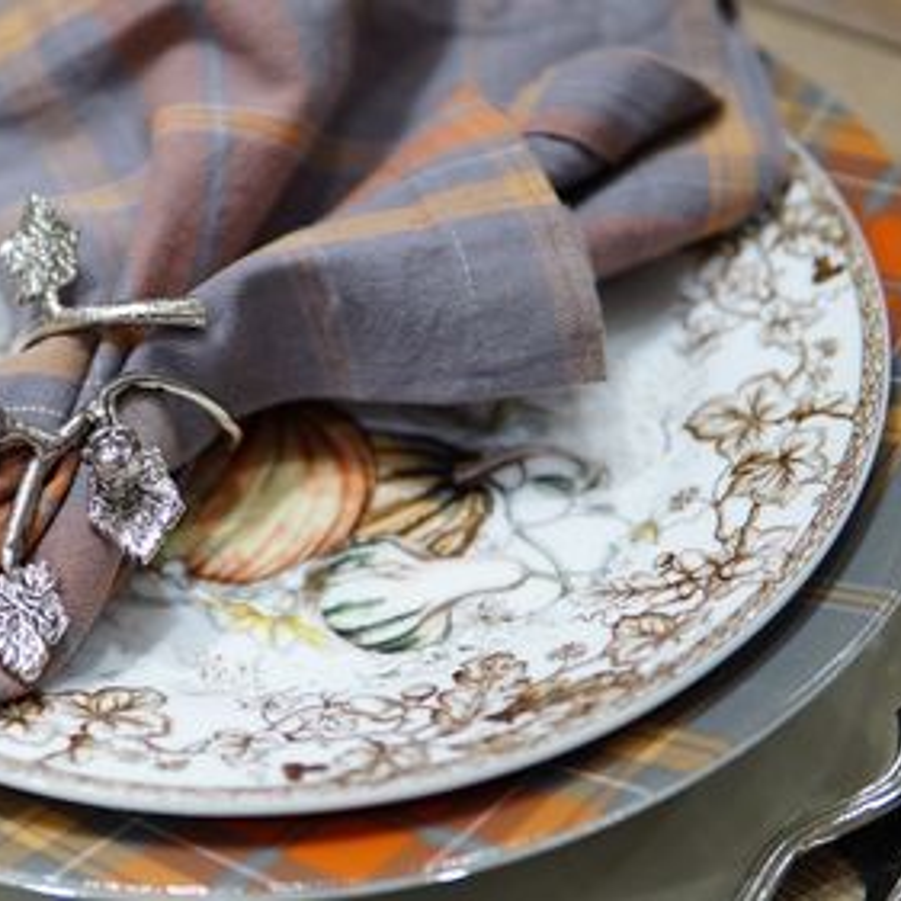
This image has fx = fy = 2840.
Figure out the length of the leaf-shaped silver ornament seen at (129, 492). Use centimeters. Answer in JSON.

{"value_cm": 2.5}

In the real world, how wide is the leaf-shaped silver ornament seen at (129, 492) in centimeters? Answer in JSON.

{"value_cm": 1.6}

Find the real distance, not the image one, between the leaf-shaped silver ornament seen at (129, 492) and the silver napkin ring seen at (110, 501). Use centimeters. Answer in JSON.

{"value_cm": 0.4}

